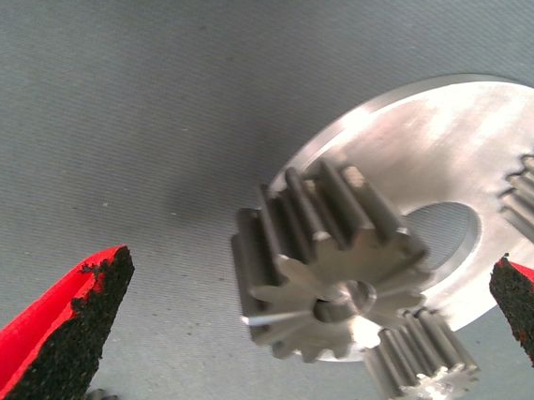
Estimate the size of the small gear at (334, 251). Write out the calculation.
True size ≈ 4.5 cm
Endpoints: (248, 325), (390, 205)
Size in pixels = √((390 − 248)² + (325 − 205)²) = 186 px
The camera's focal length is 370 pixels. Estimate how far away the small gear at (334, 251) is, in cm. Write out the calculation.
Distance = focal length × true size / size in pixels = 370 × 4.5 / 186 = 9.0 cm
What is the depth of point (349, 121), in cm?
10.2
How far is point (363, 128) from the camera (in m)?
0.101
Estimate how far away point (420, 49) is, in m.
0.100
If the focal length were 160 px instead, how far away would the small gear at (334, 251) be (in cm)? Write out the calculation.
Distance = focal length × true size / size in pixels = 160 × 4.5 / 186 = 3.9 cm
